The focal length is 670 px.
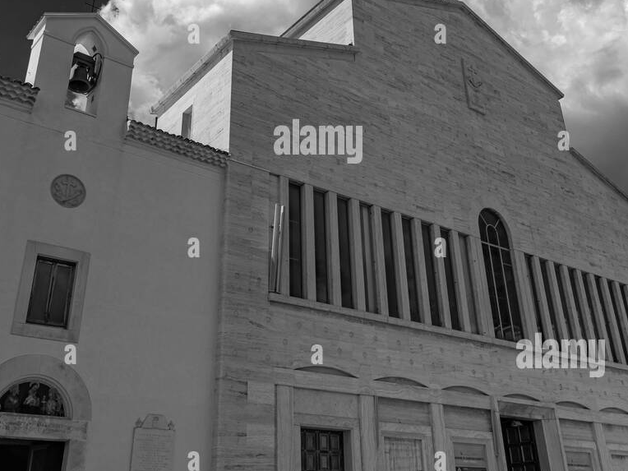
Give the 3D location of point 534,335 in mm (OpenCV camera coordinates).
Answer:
(6025, 2710, 18456)

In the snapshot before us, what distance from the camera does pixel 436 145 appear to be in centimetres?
1846

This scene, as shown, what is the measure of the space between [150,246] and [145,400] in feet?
8.93

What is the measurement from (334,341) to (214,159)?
449 centimetres

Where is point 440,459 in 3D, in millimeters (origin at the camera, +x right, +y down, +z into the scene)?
(2694, 4733, 14649)

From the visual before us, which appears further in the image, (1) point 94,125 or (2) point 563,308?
(2) point 563,308

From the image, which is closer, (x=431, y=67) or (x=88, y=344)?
(x=88, y=344)

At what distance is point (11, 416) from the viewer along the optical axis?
10.0m

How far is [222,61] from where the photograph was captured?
15367 millimetres

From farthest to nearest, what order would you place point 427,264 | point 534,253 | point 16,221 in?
point 534,253
point 427,264
point 16,221

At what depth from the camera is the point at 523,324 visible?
18369mm

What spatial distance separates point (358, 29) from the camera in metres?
18.2

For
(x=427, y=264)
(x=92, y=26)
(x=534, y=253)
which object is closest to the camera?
(x=92, y=26)

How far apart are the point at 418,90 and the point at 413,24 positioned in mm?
2483

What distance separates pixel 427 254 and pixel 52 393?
9.68m

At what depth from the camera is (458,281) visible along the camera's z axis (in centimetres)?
1724

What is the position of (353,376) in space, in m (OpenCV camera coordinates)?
(0.81, 2.87, 14.01)

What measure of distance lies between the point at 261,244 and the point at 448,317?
215 inches

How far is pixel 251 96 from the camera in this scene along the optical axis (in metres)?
14.9

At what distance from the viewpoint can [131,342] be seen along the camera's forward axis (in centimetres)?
1149

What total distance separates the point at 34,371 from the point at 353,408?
6.25 meters

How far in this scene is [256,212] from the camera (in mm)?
13852
